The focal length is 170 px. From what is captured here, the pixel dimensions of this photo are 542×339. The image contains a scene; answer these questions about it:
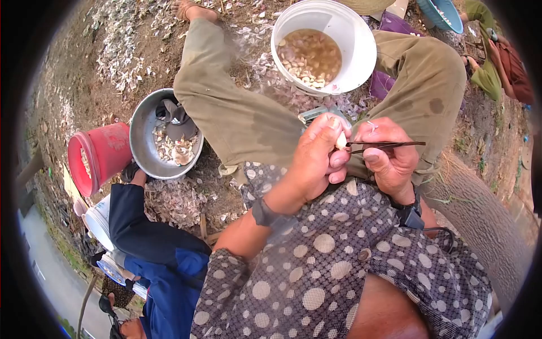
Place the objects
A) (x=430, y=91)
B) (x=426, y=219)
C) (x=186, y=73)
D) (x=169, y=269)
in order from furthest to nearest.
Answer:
1. (x=169, y=269)
2. (x=186, y=73)
3. (x=426, y=219)
4. (x=430, y=91)

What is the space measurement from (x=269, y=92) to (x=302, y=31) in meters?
0.285

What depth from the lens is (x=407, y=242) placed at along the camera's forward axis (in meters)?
0.169

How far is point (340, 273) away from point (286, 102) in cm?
60.9

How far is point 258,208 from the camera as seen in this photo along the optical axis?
10.65 inches

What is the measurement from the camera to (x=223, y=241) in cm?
31.3

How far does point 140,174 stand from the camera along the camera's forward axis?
674 millimetres

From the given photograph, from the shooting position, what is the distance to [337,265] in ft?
0.552

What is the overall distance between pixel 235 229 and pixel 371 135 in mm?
270

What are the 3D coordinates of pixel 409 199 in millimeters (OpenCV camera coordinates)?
(224, 43, 242)

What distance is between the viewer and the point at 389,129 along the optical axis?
0.171m

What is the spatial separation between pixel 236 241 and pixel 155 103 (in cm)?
71.7

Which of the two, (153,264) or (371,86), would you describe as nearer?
(153,264)

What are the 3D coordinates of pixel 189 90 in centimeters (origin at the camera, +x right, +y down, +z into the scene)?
(-20.6, -19.0, 32.2)

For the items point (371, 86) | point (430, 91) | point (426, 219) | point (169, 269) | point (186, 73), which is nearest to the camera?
point (430, 91)

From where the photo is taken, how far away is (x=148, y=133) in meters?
0.631

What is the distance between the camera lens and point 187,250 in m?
0.637

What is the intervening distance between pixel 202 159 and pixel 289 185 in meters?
0.675

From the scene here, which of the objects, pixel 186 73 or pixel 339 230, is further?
pixel 186 73

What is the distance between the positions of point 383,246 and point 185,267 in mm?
749

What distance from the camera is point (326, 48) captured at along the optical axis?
1.652 feet

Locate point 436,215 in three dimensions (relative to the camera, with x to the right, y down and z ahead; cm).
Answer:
(143.1, 37.1, 107.8)

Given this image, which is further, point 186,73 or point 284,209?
point 186,73
